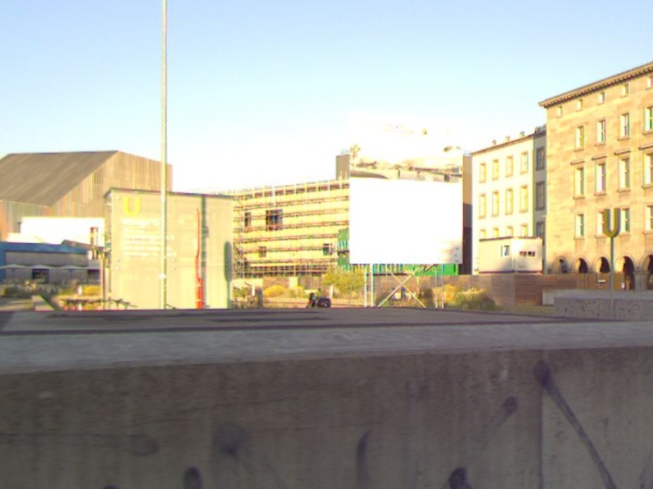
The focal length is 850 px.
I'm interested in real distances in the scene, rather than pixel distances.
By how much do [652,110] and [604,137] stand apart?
699cm

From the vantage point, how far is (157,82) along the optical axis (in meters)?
22.2

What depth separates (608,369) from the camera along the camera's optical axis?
2.86 m

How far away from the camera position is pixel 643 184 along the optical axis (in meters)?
69.4

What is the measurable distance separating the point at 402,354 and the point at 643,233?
236 feet

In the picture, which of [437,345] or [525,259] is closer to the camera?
[437,345]

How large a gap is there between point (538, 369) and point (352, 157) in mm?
25027

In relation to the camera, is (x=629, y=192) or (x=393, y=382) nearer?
(x=393, y=382)

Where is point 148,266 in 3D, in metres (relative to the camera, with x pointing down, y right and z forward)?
(0.64, -5.00, 26.03)

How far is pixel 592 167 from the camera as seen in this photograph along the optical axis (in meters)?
76.7

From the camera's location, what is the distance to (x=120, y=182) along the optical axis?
2574cm

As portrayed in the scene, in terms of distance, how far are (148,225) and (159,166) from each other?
4192mm

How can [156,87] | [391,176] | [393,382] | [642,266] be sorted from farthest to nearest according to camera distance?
[642,266]
[391,176]
[156,87]
[393,382]

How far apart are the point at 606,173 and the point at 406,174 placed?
51879mm

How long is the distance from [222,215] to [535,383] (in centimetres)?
2433

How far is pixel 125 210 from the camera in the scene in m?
25.9

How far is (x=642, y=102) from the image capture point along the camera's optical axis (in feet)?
229

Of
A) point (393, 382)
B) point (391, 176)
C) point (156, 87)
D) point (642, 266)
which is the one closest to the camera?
point (393, 382)

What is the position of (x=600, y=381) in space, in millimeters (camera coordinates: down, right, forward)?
(459, 953, 2828)

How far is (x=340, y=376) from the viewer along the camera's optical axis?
2.55 m

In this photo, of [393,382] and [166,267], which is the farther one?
[166,267]

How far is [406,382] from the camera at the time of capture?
102 inches

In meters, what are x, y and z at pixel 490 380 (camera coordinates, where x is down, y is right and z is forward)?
(0.43, 0.54, 2.71)
